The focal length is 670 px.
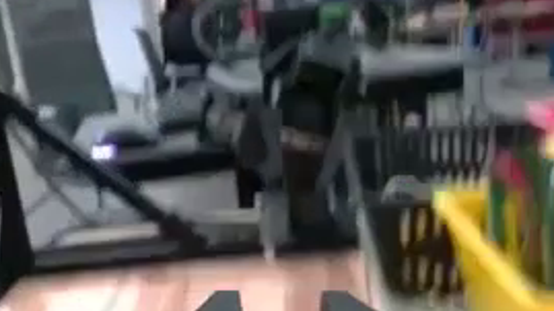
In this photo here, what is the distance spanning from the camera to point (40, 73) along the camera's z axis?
3815 millimetres

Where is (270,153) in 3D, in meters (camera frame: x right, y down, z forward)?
(-0.007, -0.001, 0.579)

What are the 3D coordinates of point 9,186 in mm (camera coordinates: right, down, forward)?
(-317, 36, 764)

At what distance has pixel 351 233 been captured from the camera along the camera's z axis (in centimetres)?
76.5

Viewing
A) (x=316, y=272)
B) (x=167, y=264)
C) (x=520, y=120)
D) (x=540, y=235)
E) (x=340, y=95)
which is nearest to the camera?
(x=540, y=235)

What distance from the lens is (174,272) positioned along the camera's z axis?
0.755 metres

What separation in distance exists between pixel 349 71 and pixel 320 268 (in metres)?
0.236

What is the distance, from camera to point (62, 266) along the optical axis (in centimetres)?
78.8

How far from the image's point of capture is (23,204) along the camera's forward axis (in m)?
0.785

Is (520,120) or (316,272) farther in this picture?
(316,272)

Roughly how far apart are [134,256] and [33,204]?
15.0cm

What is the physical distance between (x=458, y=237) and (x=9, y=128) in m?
0.624

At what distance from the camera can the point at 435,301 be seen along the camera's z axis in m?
0.307

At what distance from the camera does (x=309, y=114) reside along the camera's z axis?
602 mm

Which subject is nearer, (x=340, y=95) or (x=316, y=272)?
(x=340, y=95)

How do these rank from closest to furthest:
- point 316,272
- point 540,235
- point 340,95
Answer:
1. point 540,235
2. point 340,95
3. point 316,272

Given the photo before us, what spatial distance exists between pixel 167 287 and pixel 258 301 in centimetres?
11.8

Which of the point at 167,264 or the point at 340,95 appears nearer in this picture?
the point at 340,95

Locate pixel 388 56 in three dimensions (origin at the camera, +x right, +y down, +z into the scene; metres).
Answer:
(0.229, -0.205, 1.451)

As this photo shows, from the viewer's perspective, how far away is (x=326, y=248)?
0.767 m

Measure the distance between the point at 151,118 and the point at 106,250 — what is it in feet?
1.976

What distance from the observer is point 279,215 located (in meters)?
0.812

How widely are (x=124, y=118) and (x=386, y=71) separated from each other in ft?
2.059
